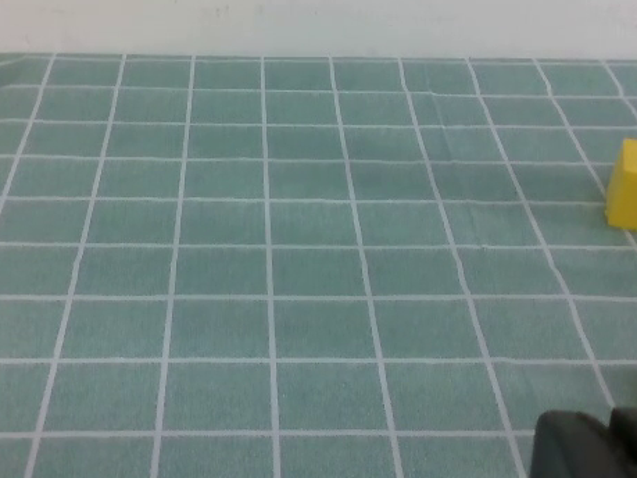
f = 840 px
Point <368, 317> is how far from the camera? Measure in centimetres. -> About 41 cm from the camera.
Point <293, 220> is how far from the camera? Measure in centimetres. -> About 46 cm from the camera.
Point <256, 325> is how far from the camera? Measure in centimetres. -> About 40 cm from the camera.
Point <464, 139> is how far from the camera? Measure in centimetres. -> About 54 cm from the camera.
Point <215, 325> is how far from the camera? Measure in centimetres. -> About 39 cm from the camera.
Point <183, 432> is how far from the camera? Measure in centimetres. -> About 34 cm from the camera.
